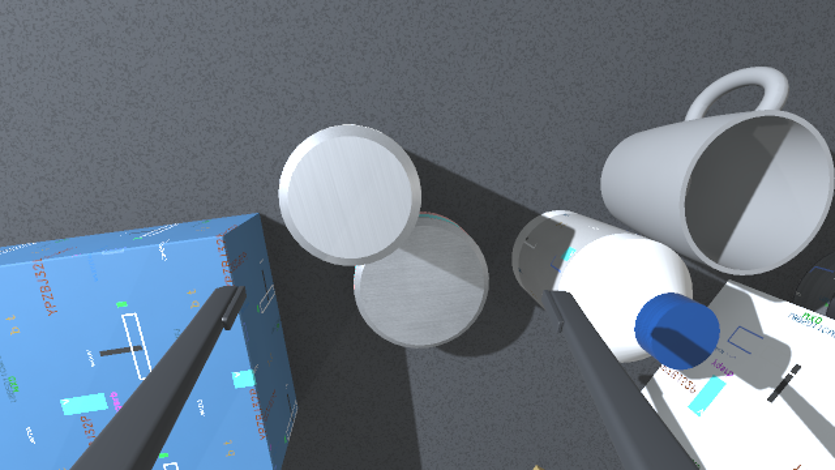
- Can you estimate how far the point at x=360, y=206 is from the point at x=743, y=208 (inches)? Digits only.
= 10
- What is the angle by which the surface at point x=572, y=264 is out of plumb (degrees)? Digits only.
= 0
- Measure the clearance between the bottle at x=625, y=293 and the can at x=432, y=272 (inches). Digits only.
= 1
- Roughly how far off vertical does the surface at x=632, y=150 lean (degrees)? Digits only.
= 6
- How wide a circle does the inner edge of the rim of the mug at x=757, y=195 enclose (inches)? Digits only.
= 3
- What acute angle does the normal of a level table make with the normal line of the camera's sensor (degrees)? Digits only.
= 13
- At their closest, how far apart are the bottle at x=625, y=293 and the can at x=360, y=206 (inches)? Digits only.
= 4
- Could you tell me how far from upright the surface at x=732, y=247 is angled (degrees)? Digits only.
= 3
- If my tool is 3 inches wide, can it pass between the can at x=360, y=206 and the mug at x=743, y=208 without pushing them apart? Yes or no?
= yes
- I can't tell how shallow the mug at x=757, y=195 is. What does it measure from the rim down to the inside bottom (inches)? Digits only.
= 4
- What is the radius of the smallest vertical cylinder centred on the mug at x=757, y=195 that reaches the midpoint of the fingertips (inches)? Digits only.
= 7
